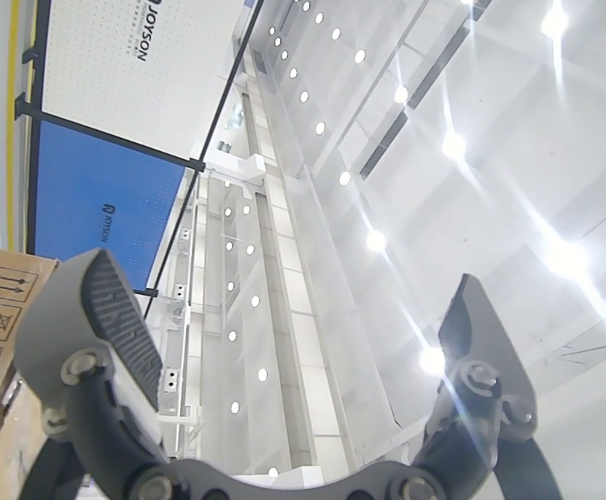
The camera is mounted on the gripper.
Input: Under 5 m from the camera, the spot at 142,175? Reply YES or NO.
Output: YES
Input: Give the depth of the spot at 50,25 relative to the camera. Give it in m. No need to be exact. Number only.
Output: 1.8
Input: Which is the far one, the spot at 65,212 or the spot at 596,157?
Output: spot at 596,157
